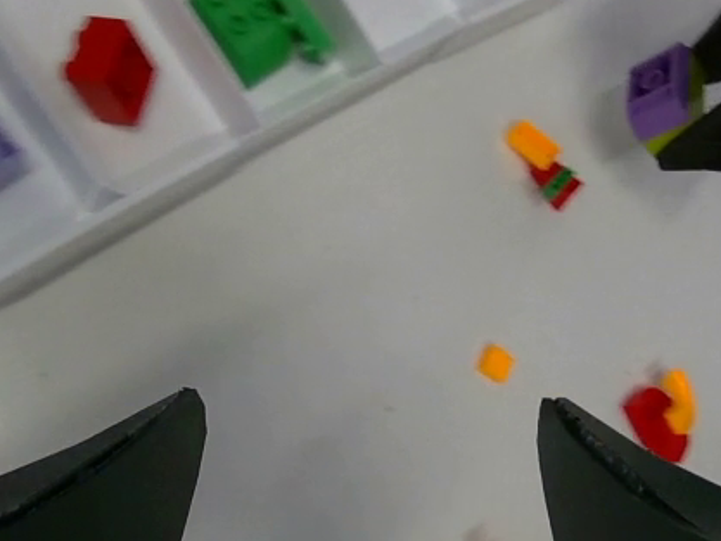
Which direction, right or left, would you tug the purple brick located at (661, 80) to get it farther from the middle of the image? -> right
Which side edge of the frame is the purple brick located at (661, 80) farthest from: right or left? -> left
